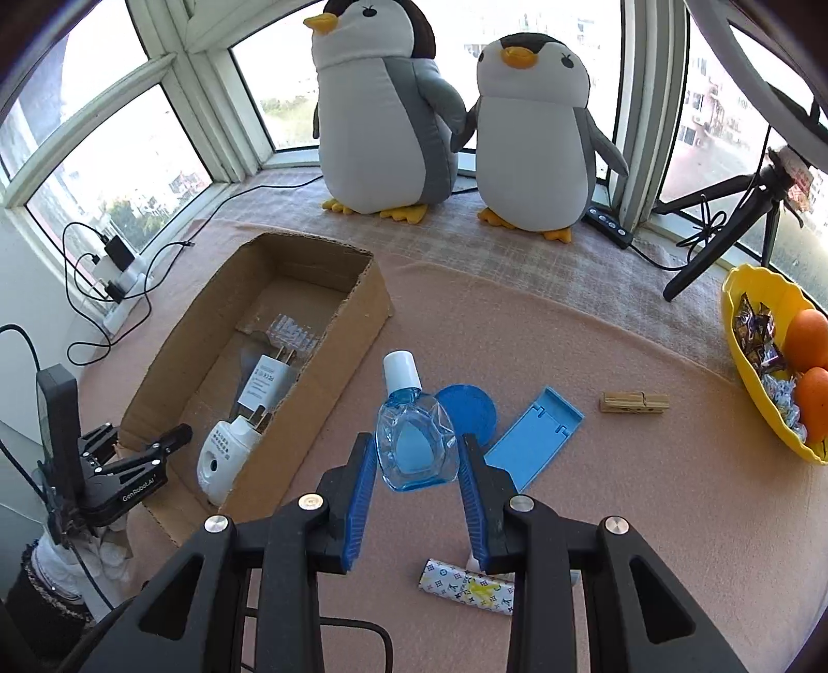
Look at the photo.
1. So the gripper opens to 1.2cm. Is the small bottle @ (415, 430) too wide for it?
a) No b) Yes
b)
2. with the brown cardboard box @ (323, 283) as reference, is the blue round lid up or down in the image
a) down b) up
a)
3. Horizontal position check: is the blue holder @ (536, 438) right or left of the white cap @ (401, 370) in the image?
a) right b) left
a)
